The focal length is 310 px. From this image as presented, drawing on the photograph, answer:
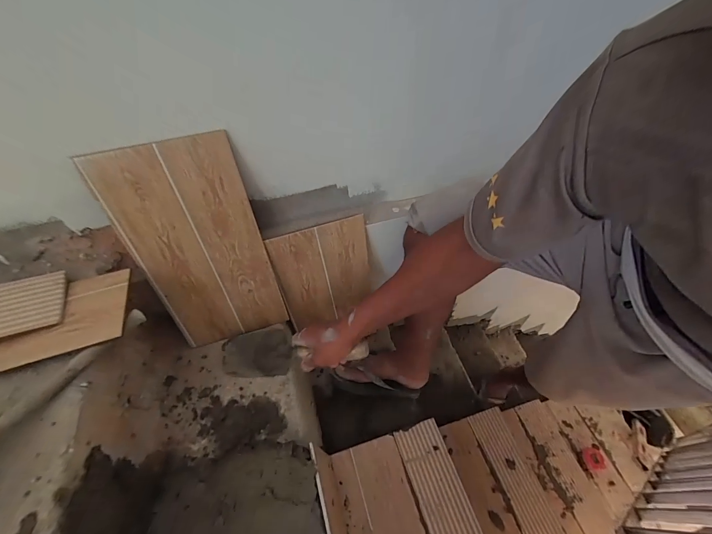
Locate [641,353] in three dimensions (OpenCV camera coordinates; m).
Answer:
(0.455, 0.137, 0.498)

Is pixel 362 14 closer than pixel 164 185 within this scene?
Yes

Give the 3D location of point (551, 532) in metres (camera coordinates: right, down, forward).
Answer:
(0.483, 0.655, 0.772)

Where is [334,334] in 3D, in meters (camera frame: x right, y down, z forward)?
(-0.036, 0.110, 0.513)

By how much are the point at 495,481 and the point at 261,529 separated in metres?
0.656

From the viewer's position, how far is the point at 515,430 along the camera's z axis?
107.7cm

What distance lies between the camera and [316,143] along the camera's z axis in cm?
50.2

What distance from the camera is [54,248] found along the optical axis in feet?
1.736

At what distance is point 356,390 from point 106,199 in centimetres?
60.6

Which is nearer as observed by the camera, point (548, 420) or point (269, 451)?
point (269, 451)

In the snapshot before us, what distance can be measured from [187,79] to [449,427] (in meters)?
0.992

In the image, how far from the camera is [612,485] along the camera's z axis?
3.816 ft

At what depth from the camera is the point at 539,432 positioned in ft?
3.507

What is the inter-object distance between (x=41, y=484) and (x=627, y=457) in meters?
1.949

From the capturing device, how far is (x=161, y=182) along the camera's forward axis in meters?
0.472

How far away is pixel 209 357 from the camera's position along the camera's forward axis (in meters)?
0.654

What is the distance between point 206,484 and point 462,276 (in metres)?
0.506

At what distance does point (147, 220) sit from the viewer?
49.5cm

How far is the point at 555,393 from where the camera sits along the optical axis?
745mm

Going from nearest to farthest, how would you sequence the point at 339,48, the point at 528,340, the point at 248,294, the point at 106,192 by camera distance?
1. the point at 339,48
2. the point at 106,192
3. the point at 248,294
4. the point at 528,340

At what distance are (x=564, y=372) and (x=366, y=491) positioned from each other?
500mm

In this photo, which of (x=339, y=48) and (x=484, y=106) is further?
(x=484, y=106)

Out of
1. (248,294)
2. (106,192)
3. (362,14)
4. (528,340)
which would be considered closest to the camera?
(362,14)
